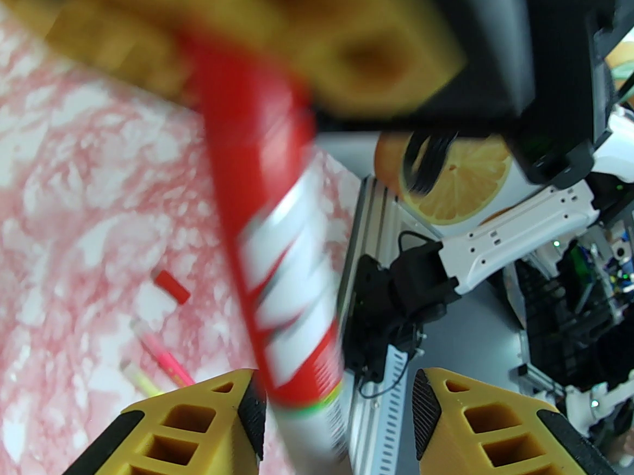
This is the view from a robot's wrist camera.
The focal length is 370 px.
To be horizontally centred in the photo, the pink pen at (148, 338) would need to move right.
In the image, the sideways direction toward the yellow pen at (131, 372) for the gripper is left.
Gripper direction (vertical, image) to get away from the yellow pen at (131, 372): up.
